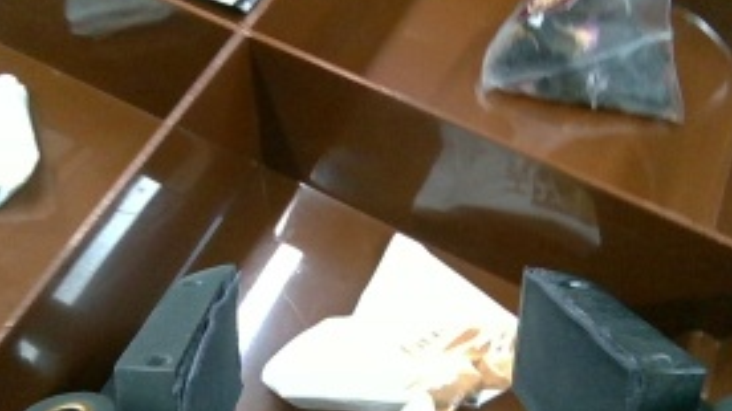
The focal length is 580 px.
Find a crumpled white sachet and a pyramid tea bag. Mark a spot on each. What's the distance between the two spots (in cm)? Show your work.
Crumpled white sachet: at (399, 346), depth ≈ 13.2 cm
Pyramid tea bag: at (592, 30), depth ≈ 16.0 cm
Gap across the image ≈ 10.3 cm
Depth gap = 16.0 − 13.2 = 2.8 cm
Total distance = √(gap across the image² + depth gap²) = √(10.3² + 2.8²) = 10.7 cm
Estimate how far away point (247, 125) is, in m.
0.142
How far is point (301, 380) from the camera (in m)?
0.129
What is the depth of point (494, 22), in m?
0.188
